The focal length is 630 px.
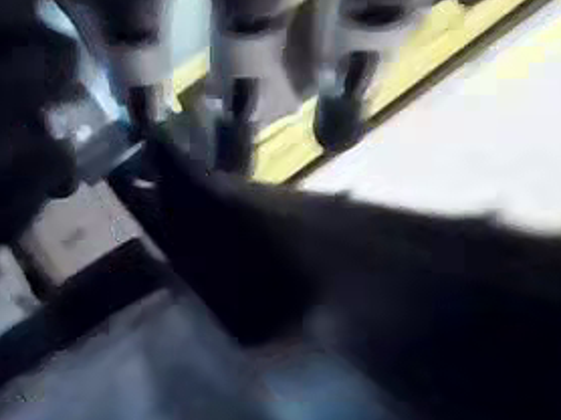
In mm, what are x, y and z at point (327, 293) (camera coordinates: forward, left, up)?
(79, -6, -10)

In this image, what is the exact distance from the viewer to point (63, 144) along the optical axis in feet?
0.308

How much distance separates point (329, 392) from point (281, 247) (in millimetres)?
47

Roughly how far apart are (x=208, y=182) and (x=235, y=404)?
0.210 feet

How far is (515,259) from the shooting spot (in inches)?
2.08

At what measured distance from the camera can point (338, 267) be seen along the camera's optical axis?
2.95 inches

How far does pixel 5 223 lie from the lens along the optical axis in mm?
76

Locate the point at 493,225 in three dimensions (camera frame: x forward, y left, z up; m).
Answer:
(0.057, -0.017, -0.001)

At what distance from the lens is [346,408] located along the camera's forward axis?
4.47 inches

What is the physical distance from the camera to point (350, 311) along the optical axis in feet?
0.251

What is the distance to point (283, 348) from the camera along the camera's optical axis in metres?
0.130

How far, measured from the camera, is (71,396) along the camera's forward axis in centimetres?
17.9

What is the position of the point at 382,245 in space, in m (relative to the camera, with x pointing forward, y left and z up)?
(0.068, -0.010, -0.004)

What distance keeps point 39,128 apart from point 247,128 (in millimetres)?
79

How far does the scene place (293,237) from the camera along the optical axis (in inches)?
3.10
